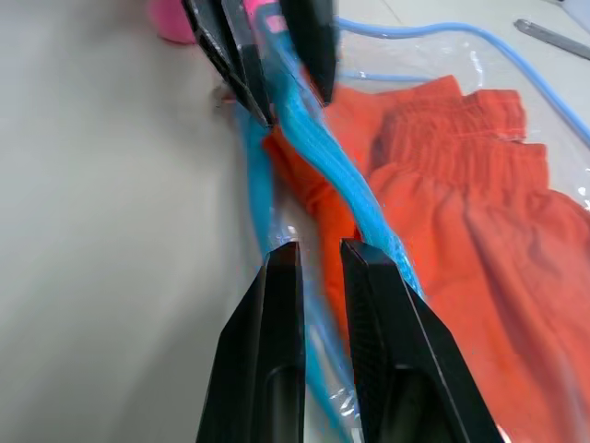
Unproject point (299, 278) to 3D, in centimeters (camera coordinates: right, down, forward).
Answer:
(0.2, 1.2, 7.6)

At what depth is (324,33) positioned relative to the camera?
12.8 centimetres

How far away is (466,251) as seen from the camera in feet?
0.55

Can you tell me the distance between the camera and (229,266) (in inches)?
5.95

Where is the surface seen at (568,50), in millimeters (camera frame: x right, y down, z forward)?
(337, -208, 440)

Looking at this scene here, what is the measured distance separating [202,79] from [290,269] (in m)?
0.17

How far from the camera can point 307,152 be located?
11.5 centimetres

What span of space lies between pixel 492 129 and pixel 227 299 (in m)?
0.19

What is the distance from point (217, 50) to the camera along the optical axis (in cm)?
11.7

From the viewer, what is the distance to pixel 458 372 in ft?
0.19

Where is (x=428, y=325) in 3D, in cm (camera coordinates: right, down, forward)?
(2.5, 1.9, 6.5)

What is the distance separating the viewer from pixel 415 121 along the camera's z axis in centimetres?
21.1

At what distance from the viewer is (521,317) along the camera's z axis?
6.17 inches

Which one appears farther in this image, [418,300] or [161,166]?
[161,166]

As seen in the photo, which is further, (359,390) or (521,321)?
(521,321)

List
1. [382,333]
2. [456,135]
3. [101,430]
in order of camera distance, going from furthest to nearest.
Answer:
[456,135] > [101,430] > [382,333]

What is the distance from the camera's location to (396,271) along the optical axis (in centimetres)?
7.5

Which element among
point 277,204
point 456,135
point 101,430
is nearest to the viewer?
point 101,430

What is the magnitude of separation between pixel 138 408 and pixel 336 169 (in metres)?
0.10

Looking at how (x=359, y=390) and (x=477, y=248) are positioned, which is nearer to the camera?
(x=359, y=390)

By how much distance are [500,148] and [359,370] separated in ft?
0.64

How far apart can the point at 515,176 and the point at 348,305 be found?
0.17 meters

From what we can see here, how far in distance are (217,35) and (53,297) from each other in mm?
103
